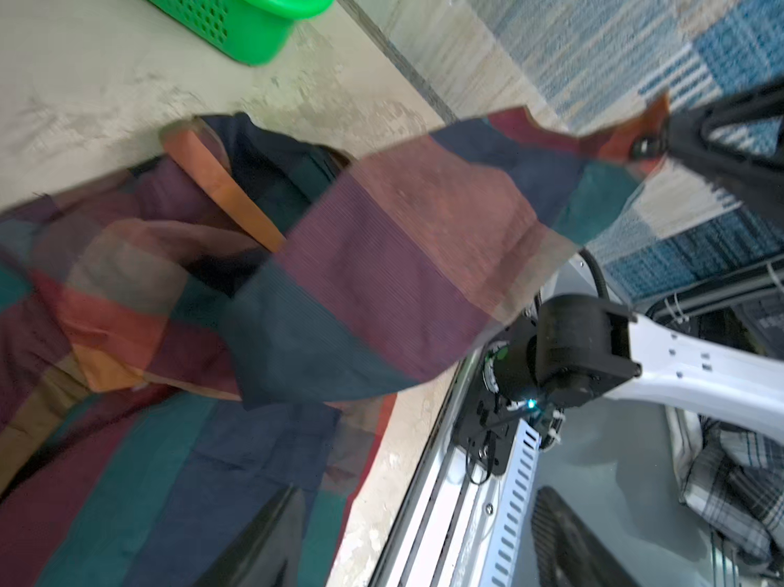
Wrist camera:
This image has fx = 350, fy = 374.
left or right from the gripper to the green basket at (245,27):
left
the plaid at (154,330) left or right of hand:
left
up-down alignment to the green basket at (245,27), tool frame (metres; use signs: + is down):
-0.15
